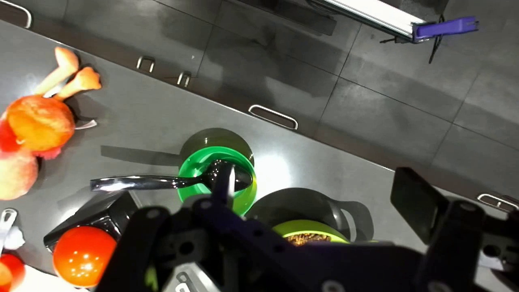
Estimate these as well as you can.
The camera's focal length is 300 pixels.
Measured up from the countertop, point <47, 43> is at zero millimetres.
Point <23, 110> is sixty-seven millimetres above the countertop.
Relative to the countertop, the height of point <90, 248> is one hundred six millimetres.
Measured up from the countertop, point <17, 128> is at seventy-three millimetres.
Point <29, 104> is fifty-nine millimetres above the countertop.
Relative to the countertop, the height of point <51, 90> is sixteen millimetres.
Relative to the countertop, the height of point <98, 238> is ninety-four millimetres.
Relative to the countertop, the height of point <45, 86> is twenty-five millimetres.
